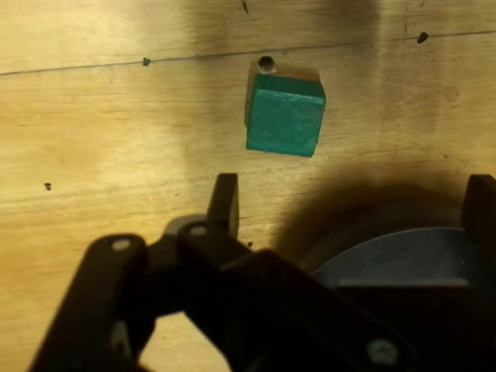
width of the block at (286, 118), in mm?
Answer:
Just about 39 mm.
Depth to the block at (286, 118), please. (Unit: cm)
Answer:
Maybe 21.3 cm.
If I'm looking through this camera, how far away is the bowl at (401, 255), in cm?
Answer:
Somewhere near 27.8 cm.
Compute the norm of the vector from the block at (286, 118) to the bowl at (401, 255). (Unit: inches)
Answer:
My estimate is 5.2 in.
